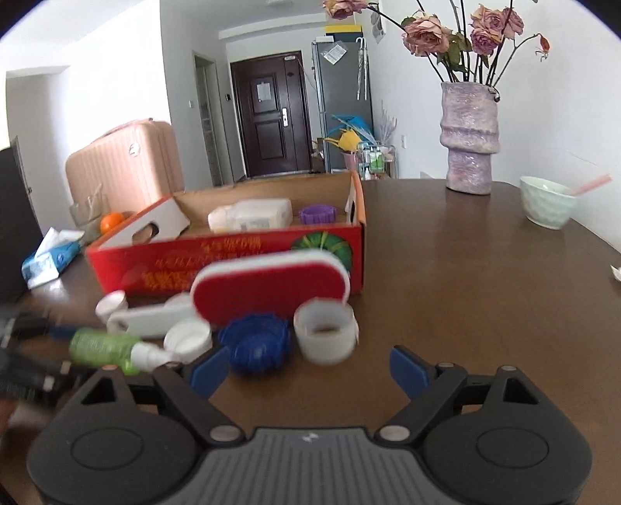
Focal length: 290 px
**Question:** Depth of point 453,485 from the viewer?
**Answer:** I'd say 3.8 centimetres.

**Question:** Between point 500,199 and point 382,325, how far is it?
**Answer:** That's roughly 47.0 centimetres.

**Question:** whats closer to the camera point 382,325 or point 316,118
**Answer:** Point 382,325 is the nearer one.

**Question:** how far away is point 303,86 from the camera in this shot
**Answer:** Maybe 385.3 centimetres.

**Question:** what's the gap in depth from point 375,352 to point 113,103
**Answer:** Depth difference is 184.4 centimetres.

